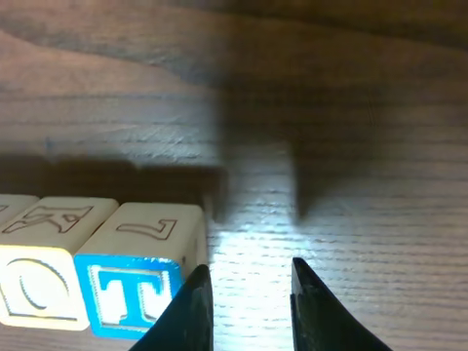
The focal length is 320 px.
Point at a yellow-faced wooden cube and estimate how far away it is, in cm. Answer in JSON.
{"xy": [23, 254], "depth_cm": 8.6}
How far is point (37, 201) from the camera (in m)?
0.112
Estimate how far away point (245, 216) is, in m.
0.109
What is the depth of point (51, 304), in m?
0.092
